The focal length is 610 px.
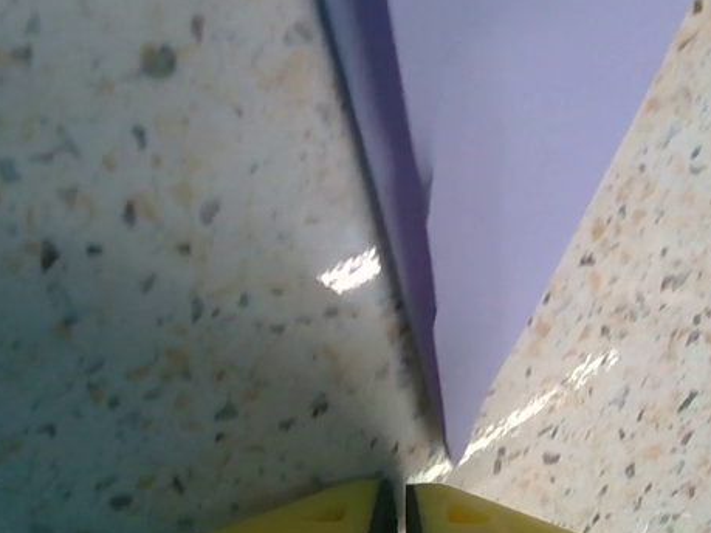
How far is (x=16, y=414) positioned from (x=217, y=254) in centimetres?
2.8

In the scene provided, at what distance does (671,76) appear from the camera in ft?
0.295

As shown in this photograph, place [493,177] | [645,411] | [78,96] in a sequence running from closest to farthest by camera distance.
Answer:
[78,96] < [493,177] < [645,411]

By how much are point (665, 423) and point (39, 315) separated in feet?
0.358

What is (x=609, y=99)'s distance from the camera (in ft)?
0.291

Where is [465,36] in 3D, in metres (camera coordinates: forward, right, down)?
(0.076, 0.014, -0.029)

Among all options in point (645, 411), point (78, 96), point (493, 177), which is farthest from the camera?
point (645, 411)

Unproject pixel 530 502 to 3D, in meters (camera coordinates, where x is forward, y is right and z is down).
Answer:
(0.105, 0.031, 0.042)

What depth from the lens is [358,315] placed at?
0.080m

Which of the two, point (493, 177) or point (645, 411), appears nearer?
point (493, 177)

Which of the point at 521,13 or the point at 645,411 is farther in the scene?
the point at 645,411

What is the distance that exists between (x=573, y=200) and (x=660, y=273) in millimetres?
25

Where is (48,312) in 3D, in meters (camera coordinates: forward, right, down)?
(0.066, -0.033, 0.005)

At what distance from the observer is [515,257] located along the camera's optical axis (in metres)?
0.089

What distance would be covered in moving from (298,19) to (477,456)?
2.76 inches

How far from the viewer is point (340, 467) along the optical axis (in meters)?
0.086

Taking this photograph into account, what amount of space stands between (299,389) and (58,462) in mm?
30

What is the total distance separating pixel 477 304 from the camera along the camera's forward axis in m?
0.088

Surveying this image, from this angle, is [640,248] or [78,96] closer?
[78,96]

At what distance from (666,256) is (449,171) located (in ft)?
0.154

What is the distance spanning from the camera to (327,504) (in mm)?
79

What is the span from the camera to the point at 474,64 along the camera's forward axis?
0.078 metres

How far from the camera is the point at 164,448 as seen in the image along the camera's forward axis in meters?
0.075
